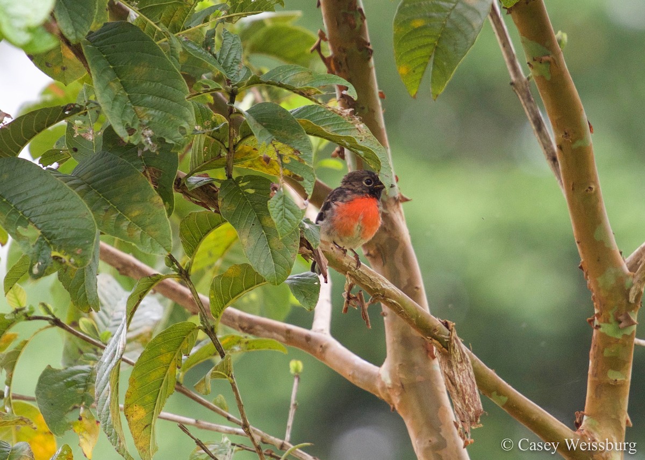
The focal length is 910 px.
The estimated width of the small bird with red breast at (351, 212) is 0.062 m.
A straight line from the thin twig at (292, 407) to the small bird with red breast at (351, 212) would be 0.219 m long.
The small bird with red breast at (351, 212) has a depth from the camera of 0.914 m.
